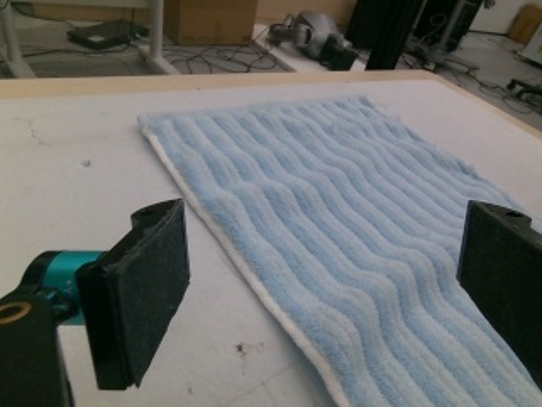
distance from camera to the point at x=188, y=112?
Roughly 315 mm.
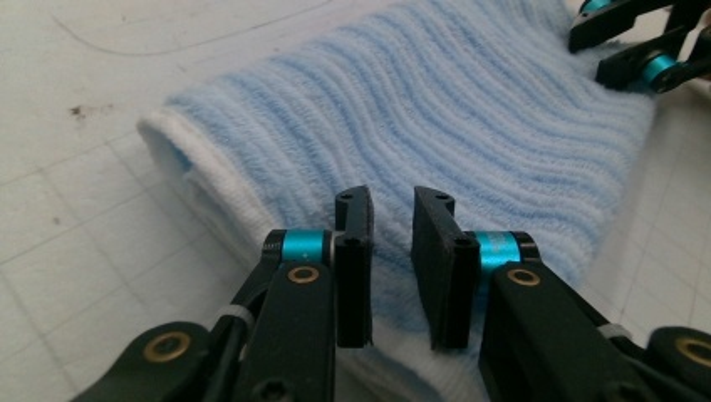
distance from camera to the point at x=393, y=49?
Roughly 159 mm.
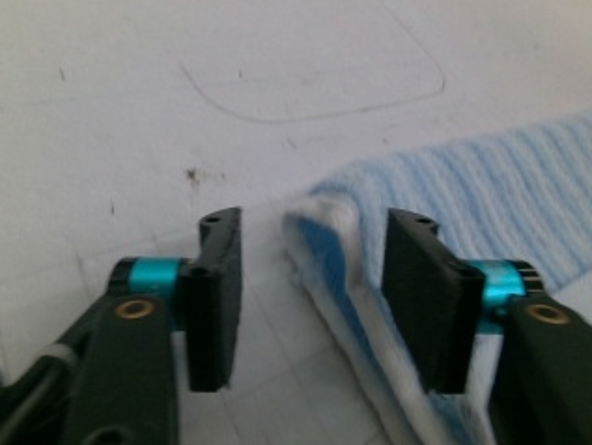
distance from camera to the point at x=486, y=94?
Roughly 230 mm.
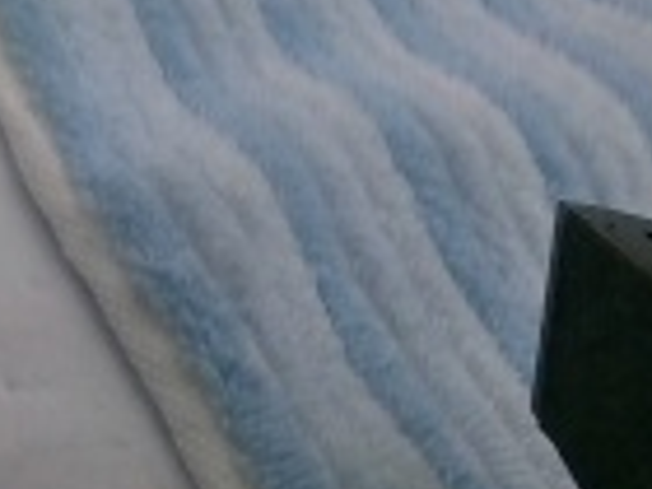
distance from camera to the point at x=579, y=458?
Roughly 97 mm.
